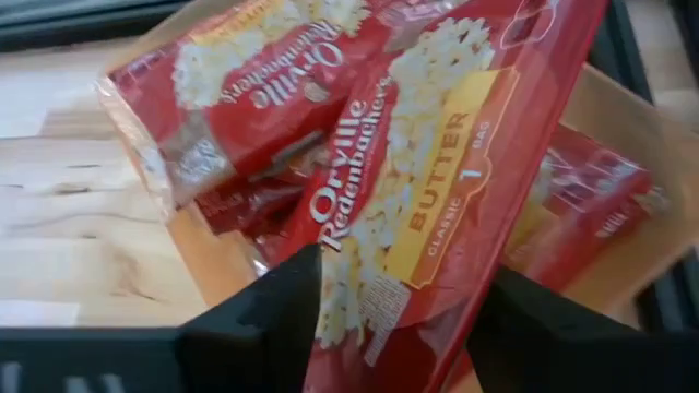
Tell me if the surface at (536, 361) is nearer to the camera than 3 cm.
no
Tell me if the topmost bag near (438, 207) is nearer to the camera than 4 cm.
no
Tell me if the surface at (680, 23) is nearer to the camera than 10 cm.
no
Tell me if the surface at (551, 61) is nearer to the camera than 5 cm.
no
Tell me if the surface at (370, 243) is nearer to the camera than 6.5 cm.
no
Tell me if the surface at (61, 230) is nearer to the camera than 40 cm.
yes
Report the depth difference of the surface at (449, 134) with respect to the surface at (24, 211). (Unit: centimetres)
about -17.9 cm
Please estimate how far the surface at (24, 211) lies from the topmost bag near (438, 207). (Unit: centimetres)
about 32.6 cm
